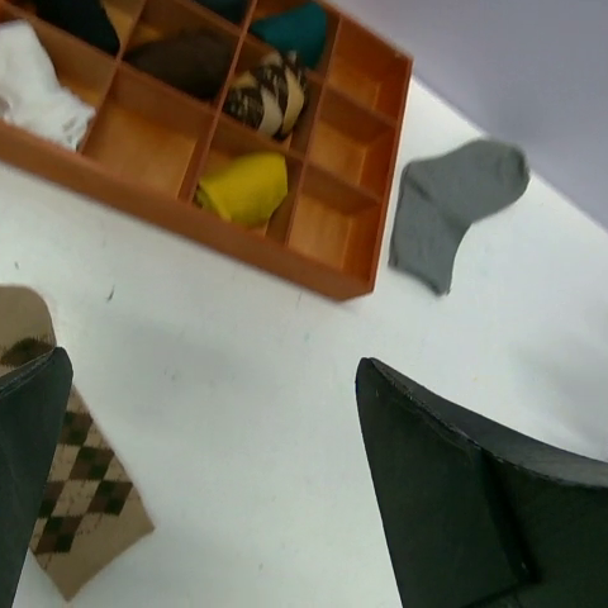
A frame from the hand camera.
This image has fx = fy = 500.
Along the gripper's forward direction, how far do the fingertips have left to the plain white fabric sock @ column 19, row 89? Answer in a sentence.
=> Ignoring sideways offset, the plain white fabric sock @ column 19, row 89 is ahead of the fingertips along the approach axis by 244 millimetres.
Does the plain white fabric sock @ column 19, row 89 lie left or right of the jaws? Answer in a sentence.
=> In this image, the plain white fabric sock @ column 19, row 89 sits on the gripper's left.
